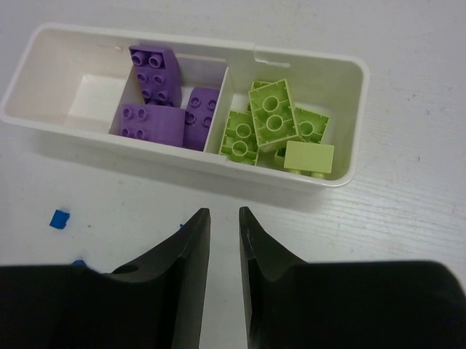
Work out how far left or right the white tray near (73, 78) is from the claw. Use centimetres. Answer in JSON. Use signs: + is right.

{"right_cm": -15.9}

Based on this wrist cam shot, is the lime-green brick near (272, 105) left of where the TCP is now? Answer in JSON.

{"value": false}

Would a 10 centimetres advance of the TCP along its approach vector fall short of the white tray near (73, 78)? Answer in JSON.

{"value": true}

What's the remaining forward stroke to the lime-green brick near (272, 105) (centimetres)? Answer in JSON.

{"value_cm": 10.8}

